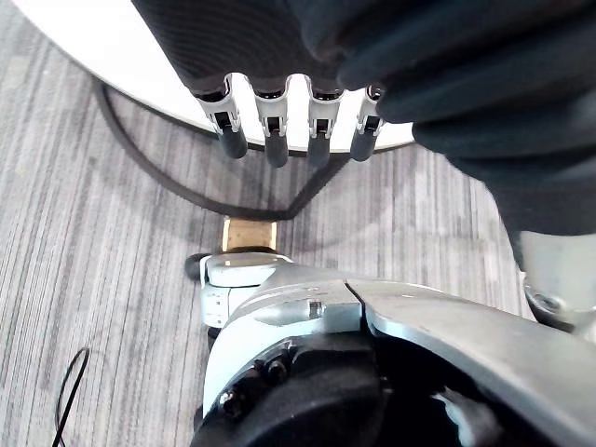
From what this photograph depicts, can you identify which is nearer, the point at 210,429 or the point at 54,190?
the point at 210,429

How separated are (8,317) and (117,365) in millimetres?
221

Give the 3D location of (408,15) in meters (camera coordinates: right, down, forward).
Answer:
(0.020, -0.042, 0.054)

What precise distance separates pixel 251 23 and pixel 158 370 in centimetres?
64.7

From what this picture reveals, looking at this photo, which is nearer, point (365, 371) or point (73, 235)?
point (365, 371)

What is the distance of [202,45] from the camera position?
75 mm

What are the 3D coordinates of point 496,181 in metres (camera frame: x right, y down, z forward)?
(0.051, -0.014, 0.075)

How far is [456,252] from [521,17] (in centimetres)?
76.3

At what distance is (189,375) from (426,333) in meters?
0.61

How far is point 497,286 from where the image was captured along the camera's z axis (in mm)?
729

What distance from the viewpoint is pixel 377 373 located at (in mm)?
75

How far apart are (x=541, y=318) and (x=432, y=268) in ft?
2.07

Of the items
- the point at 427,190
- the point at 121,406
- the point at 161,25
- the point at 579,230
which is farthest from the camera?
the point at 427,190

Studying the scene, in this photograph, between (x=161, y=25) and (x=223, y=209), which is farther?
(x=223, y=209)

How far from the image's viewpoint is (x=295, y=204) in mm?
654

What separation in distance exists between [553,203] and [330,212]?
59.0cm

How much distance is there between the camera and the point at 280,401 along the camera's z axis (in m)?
0.07

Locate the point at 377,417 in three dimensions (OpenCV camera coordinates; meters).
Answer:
(0.017, 0.044, 0.067)

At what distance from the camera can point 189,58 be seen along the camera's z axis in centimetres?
7.9

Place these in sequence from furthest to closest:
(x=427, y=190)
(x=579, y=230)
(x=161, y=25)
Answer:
(x=427, y=190)
(x=579, y=230)
(x=161, y=25)

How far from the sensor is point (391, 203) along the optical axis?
0.71m

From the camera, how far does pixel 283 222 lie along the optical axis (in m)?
0.65

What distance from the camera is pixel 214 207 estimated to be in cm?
61.5
